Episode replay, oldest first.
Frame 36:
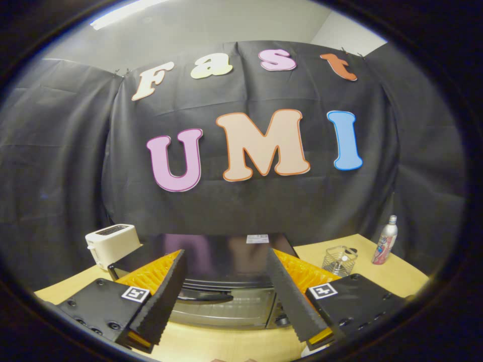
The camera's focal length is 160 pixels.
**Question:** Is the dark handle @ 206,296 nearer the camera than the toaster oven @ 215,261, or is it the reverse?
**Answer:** the dark handle

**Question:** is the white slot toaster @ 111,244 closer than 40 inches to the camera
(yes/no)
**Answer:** yes

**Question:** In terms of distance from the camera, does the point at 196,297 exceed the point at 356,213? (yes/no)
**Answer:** no

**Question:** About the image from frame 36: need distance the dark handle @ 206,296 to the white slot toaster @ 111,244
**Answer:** approximately 17.6 inches

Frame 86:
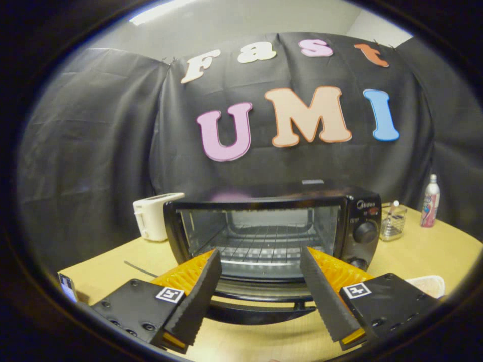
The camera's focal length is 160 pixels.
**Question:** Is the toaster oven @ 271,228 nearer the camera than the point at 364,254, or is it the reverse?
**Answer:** the point at 364,254

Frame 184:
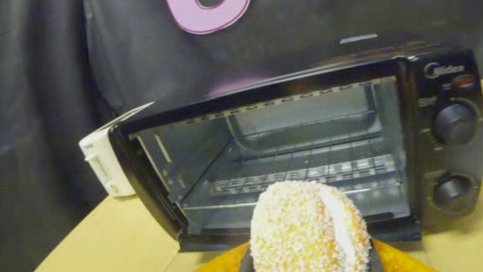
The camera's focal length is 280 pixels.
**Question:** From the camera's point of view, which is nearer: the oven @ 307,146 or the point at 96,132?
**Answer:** the oven @ 307,146

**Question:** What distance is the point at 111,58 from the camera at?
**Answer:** approximately 34.1 inches

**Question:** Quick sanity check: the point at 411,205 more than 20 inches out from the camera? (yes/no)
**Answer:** no

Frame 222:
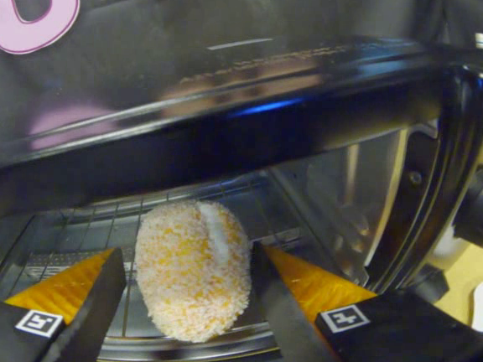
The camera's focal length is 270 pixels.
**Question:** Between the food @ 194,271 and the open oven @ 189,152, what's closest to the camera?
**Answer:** the open oven

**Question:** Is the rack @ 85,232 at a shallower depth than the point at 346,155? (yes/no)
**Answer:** no

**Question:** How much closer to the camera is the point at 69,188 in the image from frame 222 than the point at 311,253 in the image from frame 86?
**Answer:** 3.1 inches

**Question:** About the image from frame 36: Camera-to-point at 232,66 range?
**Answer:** approximately 25.1 inches

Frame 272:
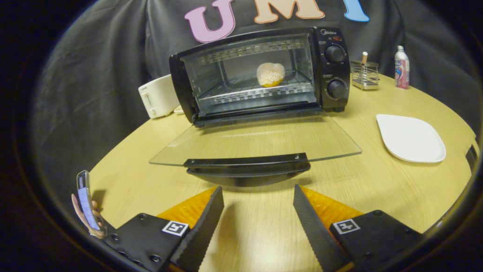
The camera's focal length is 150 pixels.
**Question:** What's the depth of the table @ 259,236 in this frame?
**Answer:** approximately 4.9 inches

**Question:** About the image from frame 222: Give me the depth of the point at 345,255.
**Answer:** approximately 5.5 inches

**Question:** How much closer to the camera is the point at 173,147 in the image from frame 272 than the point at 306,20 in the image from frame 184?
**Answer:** 11.4 inches

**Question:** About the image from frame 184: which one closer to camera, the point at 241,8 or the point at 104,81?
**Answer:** the point at 241,8

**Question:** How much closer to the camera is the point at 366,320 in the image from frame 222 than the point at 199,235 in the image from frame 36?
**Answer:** 12.4 inches

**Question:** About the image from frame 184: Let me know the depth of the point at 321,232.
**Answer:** approximately 4.3 inches

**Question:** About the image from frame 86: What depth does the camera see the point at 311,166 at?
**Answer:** approximately 24.8 inches

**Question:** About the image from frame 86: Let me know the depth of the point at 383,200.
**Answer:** approximately 21.0 inches

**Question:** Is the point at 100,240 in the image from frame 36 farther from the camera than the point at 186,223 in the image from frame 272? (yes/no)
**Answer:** yes

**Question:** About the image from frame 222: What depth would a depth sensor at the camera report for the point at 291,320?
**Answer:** approximately 3.6 inches

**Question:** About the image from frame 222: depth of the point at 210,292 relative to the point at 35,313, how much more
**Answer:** approximately 1.7 inches

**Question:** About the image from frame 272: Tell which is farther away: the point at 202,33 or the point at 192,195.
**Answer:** the point at 202,33

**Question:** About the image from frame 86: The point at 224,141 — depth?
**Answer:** approximately 29.7 inches

